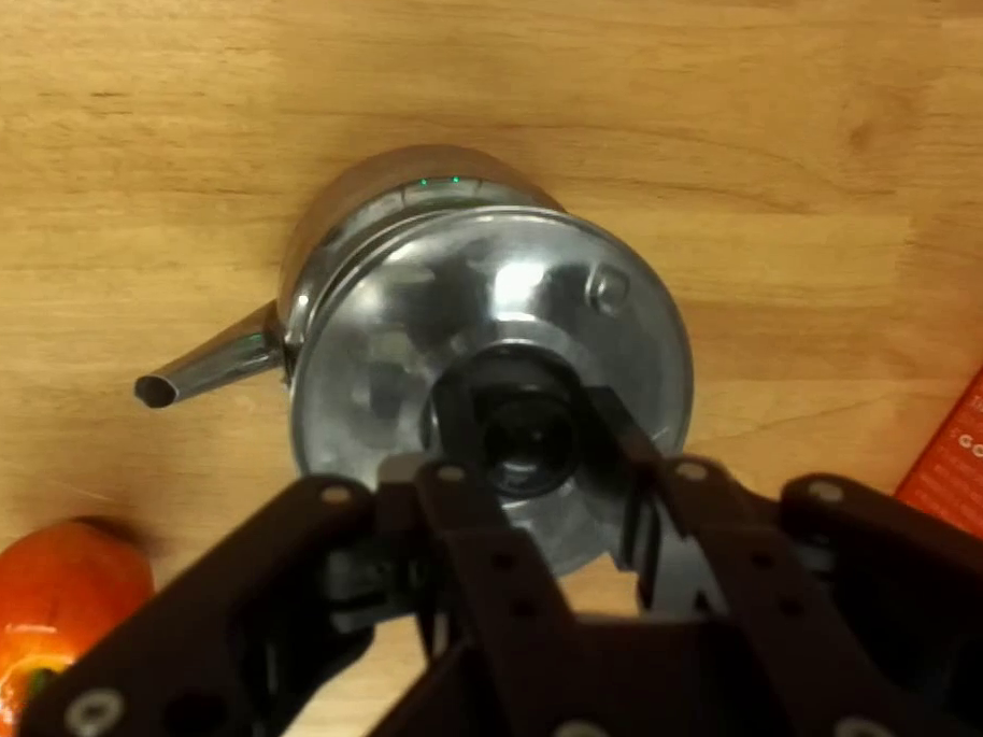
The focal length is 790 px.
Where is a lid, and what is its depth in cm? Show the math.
Position in the image: (483, 278)
Edge pixels: (298, 360), (680, 318)
Size in pixels = √((680 − 298)² + (360 − 318)²) = 384 px
Real size ≈ 8.8 cm
Depth = focal length × real size / size in pixels = 790 × 8.8 / 384 = 18.1 cm
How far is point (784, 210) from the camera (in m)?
0.326
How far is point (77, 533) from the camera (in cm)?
32.8
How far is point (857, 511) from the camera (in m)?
0.116
